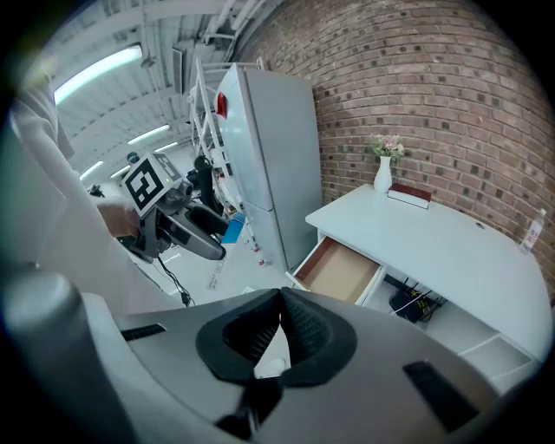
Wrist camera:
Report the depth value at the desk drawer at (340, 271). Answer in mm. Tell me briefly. 597 mm, roughly.
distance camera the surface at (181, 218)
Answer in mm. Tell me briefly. It's about 168 mm away.
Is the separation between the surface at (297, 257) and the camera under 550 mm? No.
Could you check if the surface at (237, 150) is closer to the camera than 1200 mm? Yes.
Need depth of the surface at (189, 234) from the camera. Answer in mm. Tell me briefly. That's 159 mm.
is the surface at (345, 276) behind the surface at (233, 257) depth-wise No.
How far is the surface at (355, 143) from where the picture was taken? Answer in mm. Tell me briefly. Close to 764 mm.
